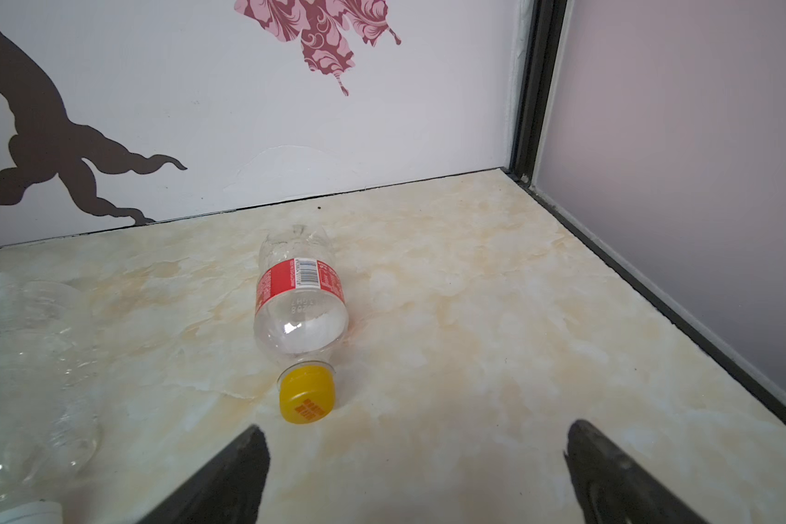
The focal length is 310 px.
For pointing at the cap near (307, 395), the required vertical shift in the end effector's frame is down.
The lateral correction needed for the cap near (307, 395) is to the left.
